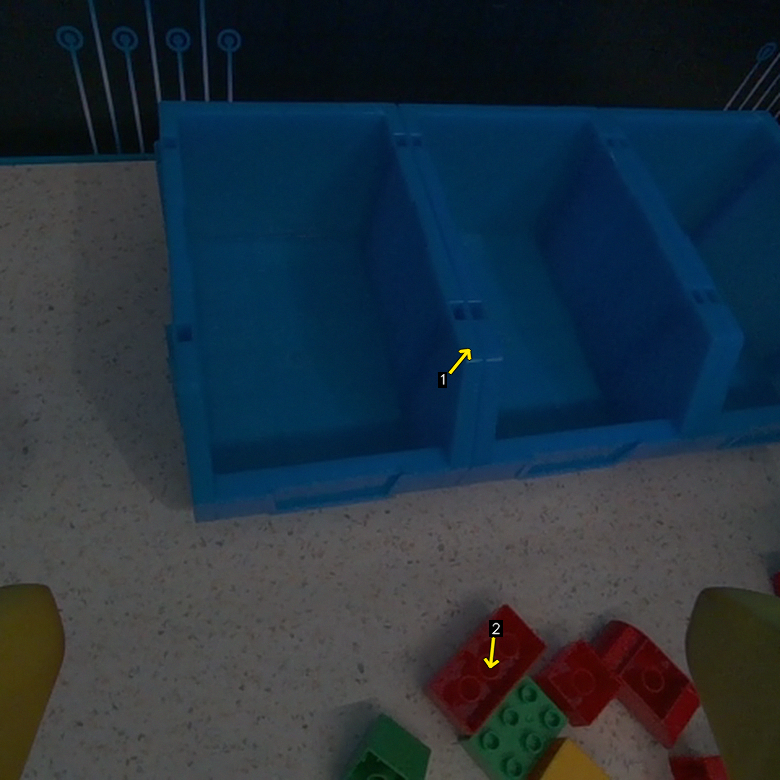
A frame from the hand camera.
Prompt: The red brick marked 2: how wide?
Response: 3.1 cm

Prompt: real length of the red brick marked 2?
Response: 6.6 cm

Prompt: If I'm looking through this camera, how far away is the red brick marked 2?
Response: 33.9 cm

